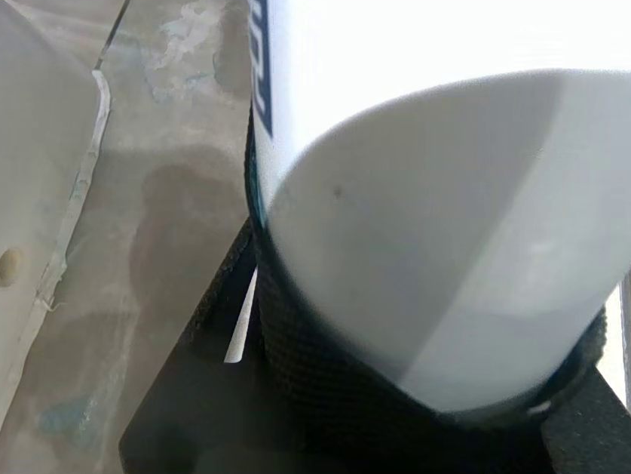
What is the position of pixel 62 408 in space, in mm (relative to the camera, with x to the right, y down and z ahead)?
(-116, 79, 221)

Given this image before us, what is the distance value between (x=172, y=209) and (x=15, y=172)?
0.074m

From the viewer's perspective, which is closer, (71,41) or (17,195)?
(17,195)

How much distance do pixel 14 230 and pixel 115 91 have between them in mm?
108

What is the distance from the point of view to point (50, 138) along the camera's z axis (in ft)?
0.746

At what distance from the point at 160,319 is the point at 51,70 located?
0.125 m

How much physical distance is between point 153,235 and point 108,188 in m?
0.036

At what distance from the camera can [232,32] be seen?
30.3cm

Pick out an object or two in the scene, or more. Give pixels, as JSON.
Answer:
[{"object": "white cleaner bottle", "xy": [366, 45]}]

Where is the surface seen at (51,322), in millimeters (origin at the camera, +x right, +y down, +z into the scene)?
(-127, 41, 234)

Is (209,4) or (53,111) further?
(209,4)

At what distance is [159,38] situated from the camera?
0.973 feet

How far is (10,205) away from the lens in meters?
0.205

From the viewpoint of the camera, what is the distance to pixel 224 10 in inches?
12.15

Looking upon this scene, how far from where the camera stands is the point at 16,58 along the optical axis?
0.198 meters

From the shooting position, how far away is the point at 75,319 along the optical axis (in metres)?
0.235

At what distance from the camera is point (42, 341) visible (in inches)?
9.07
